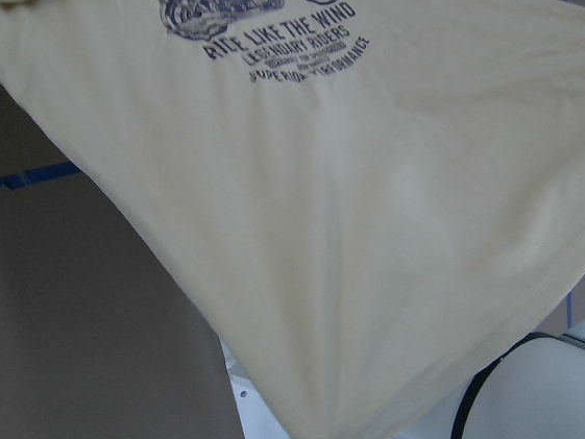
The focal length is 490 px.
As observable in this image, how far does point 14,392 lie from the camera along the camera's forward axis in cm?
35.3

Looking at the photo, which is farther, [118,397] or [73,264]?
[118,397]

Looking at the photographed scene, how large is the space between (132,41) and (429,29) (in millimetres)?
228

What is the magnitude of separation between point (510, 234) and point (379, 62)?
6.15 inches

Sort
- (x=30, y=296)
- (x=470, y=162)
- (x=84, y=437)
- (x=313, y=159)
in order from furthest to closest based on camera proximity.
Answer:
(x=84, y=437) → (x=30, y=296) → (x=470, y=162) → (x=313, y=159)

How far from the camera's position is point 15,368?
351 millimetres

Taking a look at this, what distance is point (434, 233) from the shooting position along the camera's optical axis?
0.288m

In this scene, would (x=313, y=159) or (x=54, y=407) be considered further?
(x=54, y=407)

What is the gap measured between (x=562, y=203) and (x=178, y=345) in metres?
0.310

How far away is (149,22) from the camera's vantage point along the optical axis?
30.8 centimetres

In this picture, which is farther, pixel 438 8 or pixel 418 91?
pixel 438 8

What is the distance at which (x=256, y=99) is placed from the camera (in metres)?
0.305

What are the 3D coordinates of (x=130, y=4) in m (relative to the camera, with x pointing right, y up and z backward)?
(-0.102, 0.136, -0.306)

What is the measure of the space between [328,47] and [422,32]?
0.083 metres

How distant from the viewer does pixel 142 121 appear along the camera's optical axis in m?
0.268

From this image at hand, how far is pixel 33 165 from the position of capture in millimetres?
339

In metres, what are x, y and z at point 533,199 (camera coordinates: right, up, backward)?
(0.155, 0.013, -0.315)

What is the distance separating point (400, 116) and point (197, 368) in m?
0.269

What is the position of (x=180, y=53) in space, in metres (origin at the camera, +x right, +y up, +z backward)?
(-0.071, 0.105, -0.307)

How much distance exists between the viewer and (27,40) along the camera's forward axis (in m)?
0.275

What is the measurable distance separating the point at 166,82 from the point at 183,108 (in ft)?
0.071

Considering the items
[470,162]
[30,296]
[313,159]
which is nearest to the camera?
[313,159]

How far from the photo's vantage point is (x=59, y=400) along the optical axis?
1.213ft
